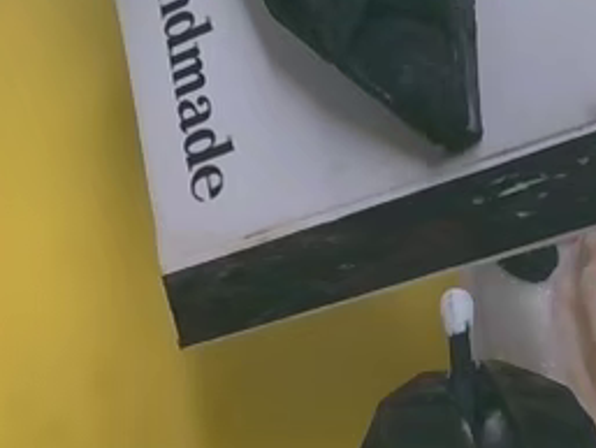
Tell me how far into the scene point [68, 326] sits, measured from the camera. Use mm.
about 178 millimeters

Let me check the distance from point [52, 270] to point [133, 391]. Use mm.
about 31 millimeters

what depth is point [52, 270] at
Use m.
about 0.185 meters

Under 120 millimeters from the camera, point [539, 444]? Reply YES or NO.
YES

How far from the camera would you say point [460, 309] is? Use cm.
about 11.1 centimeters

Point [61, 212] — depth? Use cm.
about 19.5 centimeters

